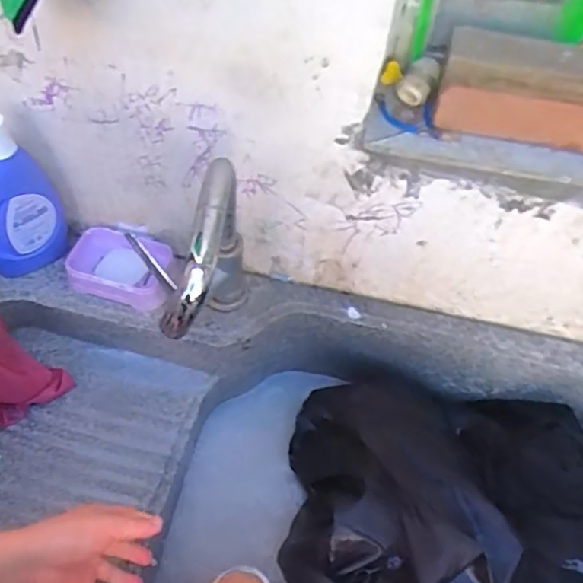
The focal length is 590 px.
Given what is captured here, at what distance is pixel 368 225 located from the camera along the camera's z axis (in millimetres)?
654

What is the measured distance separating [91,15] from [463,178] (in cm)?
37.2

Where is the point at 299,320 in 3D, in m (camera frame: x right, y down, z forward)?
(0.008, 0.037, 0.734)

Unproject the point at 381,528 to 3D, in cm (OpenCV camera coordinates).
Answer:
(8.4, 22.5, 55.8)

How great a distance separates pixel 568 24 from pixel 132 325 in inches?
21.10

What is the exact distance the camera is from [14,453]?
642 mm

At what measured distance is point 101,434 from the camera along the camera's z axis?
0.678 m

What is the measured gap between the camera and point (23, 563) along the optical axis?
0.411 metres

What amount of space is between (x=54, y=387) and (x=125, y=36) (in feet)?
1.339

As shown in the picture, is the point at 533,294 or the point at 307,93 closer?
the point at 307,93

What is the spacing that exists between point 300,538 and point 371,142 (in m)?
0.411

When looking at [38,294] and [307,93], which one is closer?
[307,93]

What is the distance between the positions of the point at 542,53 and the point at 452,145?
0.097 meters

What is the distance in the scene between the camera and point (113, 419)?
69.3cm

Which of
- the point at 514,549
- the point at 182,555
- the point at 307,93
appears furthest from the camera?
the point at 182,555

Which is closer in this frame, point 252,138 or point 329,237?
point 252,138

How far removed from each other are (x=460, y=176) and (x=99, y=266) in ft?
1.434

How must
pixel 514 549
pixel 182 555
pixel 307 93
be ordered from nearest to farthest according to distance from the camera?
1. pixel 307 93
2. pixel 514 549
3. pixel 182 555

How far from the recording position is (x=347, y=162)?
0.595 meters

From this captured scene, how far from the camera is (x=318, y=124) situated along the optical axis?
570 mm

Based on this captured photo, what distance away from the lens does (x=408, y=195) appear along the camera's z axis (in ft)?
2.002

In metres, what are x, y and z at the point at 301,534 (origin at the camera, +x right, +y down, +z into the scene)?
(0.010, 0.263, 0.626)

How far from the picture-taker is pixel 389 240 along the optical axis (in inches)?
26.22
